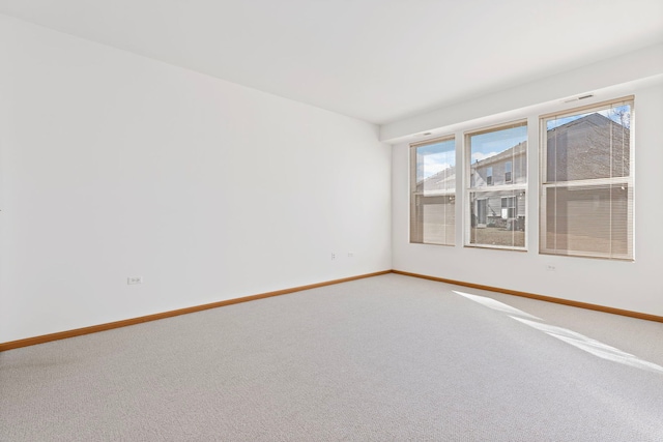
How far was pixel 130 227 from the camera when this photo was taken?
3.32m

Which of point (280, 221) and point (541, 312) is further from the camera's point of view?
point (280, 221)

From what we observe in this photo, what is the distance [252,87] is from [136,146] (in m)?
1.66

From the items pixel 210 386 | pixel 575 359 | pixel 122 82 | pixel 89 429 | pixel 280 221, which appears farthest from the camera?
pixel 280 221

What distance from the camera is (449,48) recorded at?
3195 millimetres

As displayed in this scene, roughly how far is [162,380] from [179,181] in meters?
2.23

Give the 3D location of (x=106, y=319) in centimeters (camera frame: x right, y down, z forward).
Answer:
(-227, 99, 318)

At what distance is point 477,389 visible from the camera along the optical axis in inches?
81.1

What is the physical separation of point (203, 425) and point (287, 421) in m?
0.45

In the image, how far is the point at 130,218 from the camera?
332 centimetres

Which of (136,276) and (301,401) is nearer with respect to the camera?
(301,401)

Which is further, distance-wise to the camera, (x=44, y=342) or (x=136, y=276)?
(x=136, y=276)

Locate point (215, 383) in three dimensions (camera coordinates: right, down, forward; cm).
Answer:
(-78, 110, 214)

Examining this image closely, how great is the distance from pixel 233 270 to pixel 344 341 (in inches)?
75.8

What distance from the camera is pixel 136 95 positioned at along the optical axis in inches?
132

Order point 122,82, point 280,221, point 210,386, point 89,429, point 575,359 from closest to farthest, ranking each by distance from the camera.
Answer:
point 89,429 → point 210,386 → point 575,359 → point 122,82 → point 280,221

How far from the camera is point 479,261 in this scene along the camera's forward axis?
4.98 m

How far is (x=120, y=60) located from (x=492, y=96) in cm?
459

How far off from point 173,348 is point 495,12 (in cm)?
393

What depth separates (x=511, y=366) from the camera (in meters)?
2.37

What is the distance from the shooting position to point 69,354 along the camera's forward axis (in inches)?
102

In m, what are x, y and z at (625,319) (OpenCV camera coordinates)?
(3.25, 1.09, 3.50)

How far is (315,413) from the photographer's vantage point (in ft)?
5.96
